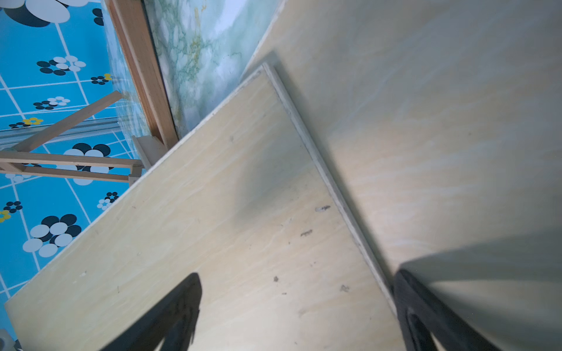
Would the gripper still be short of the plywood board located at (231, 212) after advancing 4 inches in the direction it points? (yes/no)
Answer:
no
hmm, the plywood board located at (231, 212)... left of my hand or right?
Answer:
left
